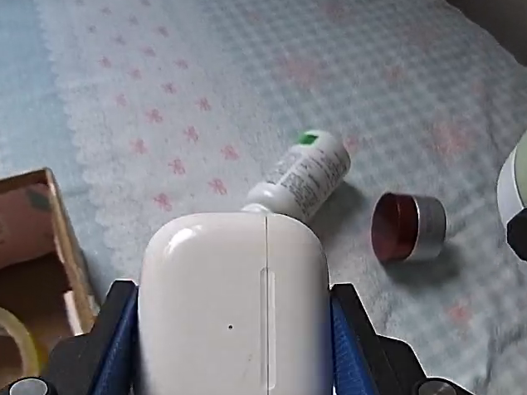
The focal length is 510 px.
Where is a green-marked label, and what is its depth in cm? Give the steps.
Location: (305, 176)
Endpoints: (285, 154), (330, 192)
Apparent size = sqrt((330 - 285)^2 + (192 - 154)^2) = 59 px
Actual size: about 4.6 cm
Distance from the camera = focal length * actual size / apparent size = 510 * 4.6 / 59 = 39.8 cm
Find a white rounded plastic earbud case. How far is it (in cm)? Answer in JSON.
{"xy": [235, 338], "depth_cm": 9.9}
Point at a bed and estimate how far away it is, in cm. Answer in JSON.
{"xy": [202, 58], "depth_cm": 52.1}
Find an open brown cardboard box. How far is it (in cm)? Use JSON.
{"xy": [69, 241], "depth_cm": 28.5}
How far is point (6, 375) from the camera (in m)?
0.317
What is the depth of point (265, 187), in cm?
38.0
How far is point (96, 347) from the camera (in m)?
0.088
